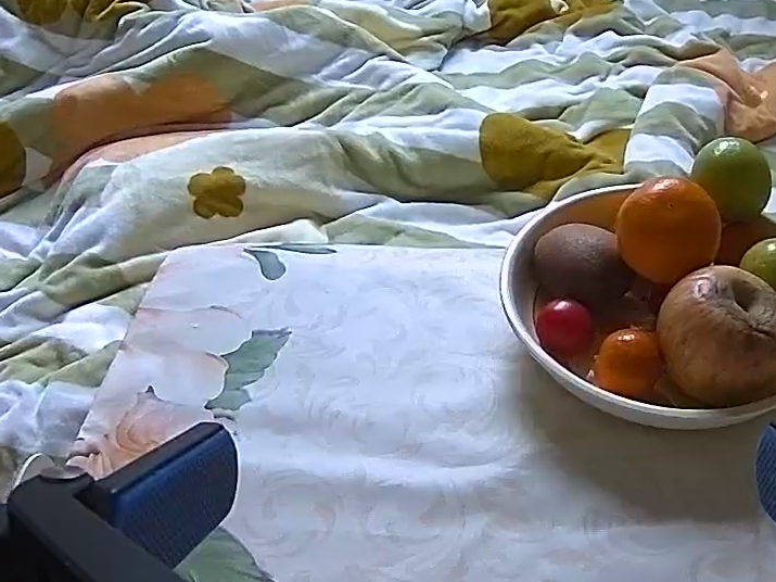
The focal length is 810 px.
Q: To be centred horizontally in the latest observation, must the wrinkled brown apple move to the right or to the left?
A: left
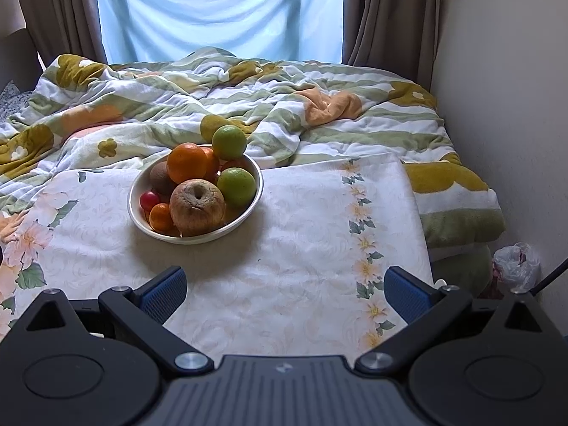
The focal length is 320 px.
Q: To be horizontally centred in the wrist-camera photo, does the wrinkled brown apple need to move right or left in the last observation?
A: right
